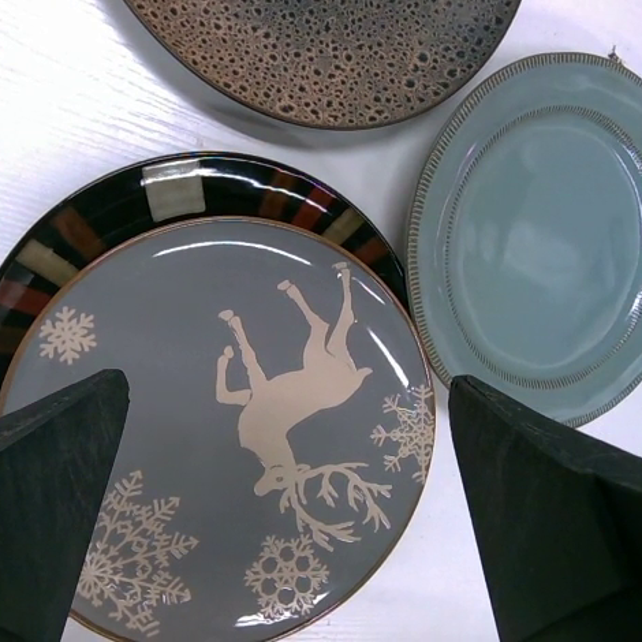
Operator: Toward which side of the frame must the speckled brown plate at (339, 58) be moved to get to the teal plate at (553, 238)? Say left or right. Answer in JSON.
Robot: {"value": "right"}
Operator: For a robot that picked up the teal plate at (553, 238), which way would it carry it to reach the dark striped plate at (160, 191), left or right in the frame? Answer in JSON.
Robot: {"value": "left"}
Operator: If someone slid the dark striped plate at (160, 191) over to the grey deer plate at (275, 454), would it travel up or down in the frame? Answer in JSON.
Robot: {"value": "down"}
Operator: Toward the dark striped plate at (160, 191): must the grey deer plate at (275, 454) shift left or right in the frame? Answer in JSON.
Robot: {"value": "left"}
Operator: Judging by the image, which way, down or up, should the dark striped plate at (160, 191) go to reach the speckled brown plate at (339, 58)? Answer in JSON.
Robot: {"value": "up"}
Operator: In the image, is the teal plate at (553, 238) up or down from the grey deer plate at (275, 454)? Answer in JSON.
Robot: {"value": "up"}
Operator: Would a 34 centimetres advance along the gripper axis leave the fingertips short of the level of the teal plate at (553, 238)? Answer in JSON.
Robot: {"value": false}
